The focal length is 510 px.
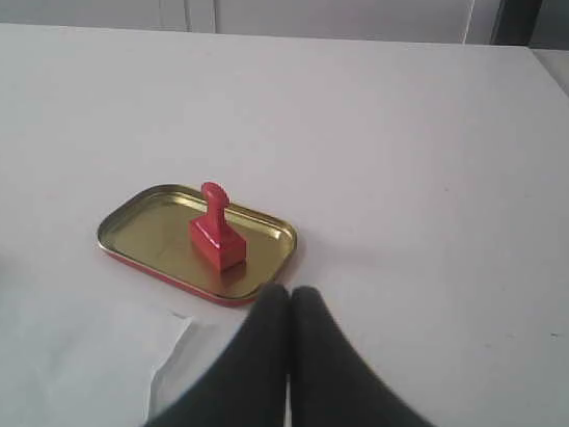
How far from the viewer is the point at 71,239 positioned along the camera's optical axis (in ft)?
1.223

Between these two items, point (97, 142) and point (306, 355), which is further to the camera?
point (97, 142)

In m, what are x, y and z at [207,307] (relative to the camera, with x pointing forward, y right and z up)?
(0.325, -0.048, -0.058)

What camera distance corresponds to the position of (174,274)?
0.342m

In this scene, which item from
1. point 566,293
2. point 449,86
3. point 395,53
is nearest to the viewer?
point 566,293

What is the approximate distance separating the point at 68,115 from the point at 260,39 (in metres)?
0.281

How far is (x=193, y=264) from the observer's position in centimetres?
35.0

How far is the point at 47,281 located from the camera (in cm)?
34.2

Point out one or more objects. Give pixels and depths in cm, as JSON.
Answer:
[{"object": "red stamp", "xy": [214, 233], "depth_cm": 34.2}, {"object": "white paper", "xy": [54, 364], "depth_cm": 29.4}, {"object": "gold-lined tin lid", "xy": [145, 231], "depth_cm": 37.5}]

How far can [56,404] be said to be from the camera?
0.275 metres

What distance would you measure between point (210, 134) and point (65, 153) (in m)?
0.129

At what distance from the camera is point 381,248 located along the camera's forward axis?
36.8 cm

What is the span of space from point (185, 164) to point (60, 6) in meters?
0.624

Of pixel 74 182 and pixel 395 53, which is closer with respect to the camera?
pixel 74 182

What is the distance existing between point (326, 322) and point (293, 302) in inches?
0.47

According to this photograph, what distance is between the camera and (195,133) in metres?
0.491

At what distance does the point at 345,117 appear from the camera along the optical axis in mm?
516

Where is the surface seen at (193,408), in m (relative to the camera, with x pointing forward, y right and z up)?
(0.069, -0.012, -0.025)
